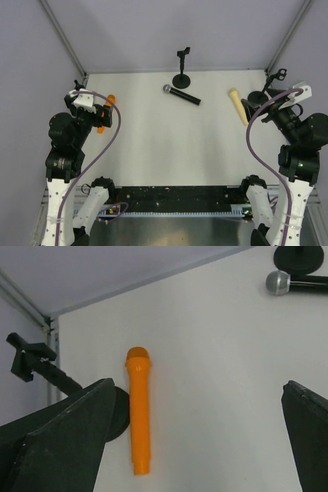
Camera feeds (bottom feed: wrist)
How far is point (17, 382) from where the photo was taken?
24.29 inches

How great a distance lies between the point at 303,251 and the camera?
60.2cm

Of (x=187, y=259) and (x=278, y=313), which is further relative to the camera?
(x=187, y=259)

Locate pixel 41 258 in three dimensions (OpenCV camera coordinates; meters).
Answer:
(-0.262, -0.238, 0.633)

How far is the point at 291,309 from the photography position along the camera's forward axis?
56.3cm

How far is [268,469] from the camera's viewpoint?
445mm

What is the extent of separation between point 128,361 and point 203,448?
0.688 feet

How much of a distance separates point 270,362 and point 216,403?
0.127 metres

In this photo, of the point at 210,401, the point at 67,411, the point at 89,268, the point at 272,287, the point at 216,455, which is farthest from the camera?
the point at 89,268

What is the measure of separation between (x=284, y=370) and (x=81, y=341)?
1.456ft

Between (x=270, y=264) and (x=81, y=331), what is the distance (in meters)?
0.466

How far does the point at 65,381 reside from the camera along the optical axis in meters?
0.440

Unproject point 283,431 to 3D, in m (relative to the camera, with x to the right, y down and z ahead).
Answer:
(0.196, 0.103, 0.463)

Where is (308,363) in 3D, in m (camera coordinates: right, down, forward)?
(0.262, -0.008, 0.501)

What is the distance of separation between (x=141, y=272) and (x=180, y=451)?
0.444 m

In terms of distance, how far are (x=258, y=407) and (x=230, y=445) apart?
80mm

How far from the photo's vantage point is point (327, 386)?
18.68 inches

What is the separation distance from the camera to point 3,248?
0.599 meters

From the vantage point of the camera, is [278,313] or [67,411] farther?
[278,313]

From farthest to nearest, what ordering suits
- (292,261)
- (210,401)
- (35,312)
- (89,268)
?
(35,312) > (89,268) > (292,261) > (210,401)

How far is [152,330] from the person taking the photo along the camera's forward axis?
636 mm

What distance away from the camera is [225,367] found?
1.789 feet

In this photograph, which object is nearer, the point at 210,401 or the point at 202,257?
the point at 210,401
